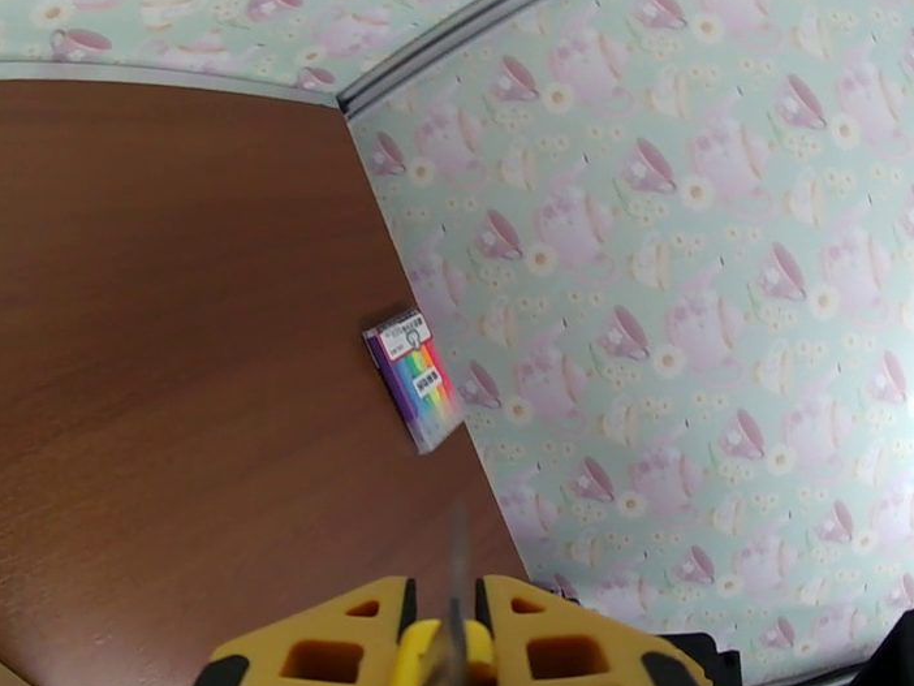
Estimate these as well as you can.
how long is the small rainbow-printed packet located at x=402, y=349 actually, not in the image
Use cm.

Approx. 13.6 centimeters.

I'd like the distance from the camera to the small rainbow-printed packet located at x=402, y=349. Use cm.

Approx. 56.1 centimeters.

